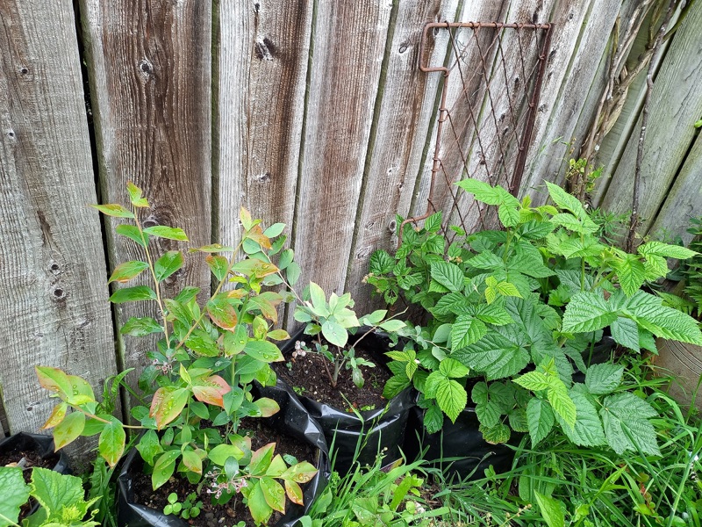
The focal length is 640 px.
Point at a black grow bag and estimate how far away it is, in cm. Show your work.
Position in the image: (352, 426)
Opposite edges: (289, 340), (397, 458)
Size in pixels = √((397 − 289)² + (458 − 340)²) = 160 px
Actual size ≈ 25.0 cm
Depth = focal length × actual size ÷ size in pixels = 640 × 25.0 ÷ 160 = 100.0 cm
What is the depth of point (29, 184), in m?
0.73
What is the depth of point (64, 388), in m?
0.65
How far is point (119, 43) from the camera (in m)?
0.73
